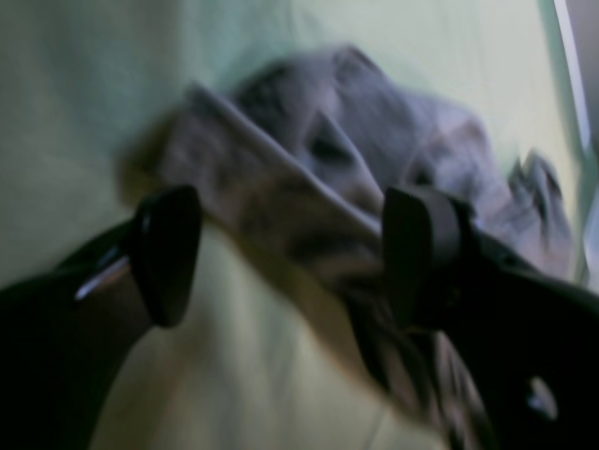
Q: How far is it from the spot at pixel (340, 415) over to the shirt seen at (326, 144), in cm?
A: 16.1 centimeters
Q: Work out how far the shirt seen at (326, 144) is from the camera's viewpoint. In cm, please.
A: 17.8 centimeters
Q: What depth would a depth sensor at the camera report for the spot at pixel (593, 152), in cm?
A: 61.1 centimeters
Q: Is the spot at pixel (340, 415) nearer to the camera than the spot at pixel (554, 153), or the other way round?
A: The spot at pixel (340, 415)
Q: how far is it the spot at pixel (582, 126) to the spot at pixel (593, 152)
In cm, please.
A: 7.7 centimeters
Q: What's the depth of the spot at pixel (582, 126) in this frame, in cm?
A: 56.8 centimeters
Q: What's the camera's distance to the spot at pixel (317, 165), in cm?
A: 17.5 centimeters
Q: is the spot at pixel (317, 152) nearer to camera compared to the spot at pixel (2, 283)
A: No
